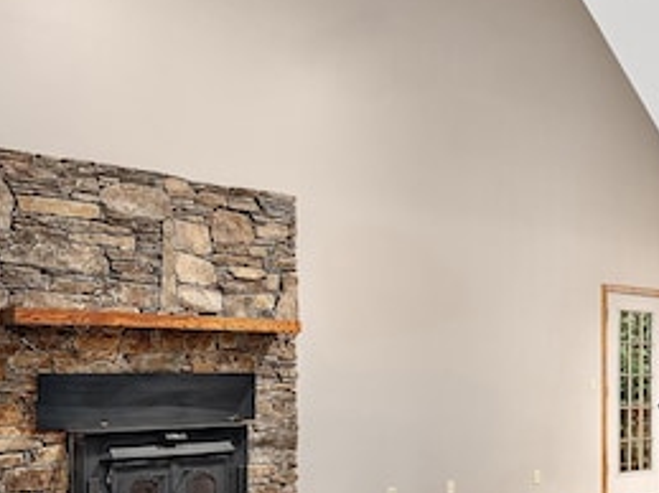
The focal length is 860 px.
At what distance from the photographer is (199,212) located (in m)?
5.68

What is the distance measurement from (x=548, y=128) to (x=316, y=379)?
3233mm

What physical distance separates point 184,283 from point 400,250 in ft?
5.72

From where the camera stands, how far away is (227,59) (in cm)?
609

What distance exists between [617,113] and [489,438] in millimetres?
3456

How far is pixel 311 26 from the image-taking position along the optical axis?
6.46 metres

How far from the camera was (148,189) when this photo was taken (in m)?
5.54

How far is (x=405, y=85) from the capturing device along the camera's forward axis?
6.83 metres

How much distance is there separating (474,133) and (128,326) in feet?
10.9

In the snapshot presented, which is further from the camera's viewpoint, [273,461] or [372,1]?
[372,1]

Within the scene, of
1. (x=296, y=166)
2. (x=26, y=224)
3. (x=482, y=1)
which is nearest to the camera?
(x=26, y=224)

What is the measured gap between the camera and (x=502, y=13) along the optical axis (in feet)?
24.5

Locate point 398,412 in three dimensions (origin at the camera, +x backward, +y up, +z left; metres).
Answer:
(-6.36, -1.24, -0.51)

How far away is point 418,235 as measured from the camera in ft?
21.9

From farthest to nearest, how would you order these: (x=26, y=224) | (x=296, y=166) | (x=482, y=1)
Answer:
1. (x=482, y=1)
2. (x=296, y=166)
3. (x=26, y=224)

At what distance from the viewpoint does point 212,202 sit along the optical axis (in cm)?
574

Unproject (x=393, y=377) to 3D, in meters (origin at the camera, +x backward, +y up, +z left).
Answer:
(-6.38, -0.97, -0.47)

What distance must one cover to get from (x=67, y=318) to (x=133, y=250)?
0.65m

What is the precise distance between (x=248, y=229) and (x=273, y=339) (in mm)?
715

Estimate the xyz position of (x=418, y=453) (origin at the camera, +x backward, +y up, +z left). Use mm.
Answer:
(-6404, -1565, -662)

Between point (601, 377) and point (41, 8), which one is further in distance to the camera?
point (601, 377)

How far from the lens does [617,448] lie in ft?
25.5
